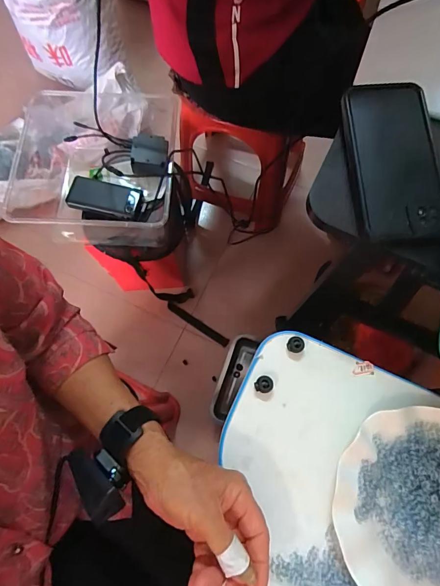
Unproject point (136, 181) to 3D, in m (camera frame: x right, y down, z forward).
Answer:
(-0.191, -0.255, 0.804)

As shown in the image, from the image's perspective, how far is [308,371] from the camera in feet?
1.278

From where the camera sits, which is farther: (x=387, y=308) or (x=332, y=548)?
(x=387, y=308)

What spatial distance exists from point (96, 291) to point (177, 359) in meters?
0.321

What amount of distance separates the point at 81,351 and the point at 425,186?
37.5cm

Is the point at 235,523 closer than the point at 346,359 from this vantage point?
Yes

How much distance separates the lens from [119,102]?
1078 millimetres

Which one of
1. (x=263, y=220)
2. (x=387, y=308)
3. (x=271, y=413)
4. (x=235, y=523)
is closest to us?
(x=235, y=523)

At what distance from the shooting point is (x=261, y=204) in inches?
39.64

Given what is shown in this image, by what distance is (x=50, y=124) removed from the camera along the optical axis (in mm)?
1133

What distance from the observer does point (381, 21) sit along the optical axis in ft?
1.288

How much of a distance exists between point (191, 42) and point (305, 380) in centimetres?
55.3

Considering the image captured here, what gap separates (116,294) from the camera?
1.080 metres

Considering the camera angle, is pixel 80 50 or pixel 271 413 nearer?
pixel 271 413

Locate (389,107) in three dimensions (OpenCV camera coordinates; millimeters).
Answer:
(168, -184, 346)

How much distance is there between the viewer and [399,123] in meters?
0.342

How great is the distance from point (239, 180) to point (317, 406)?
99.0 cm

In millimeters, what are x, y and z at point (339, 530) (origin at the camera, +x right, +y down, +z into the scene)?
(110, 220, 335)

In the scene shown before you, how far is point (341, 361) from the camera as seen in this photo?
1.285ft

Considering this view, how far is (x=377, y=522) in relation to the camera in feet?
1.119

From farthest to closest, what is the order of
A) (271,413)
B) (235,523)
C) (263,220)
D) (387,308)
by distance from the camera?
(263,220)
(387,308)
(271,413)
(235,523)

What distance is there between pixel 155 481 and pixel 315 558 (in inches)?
6.73

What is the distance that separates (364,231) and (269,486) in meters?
0.262
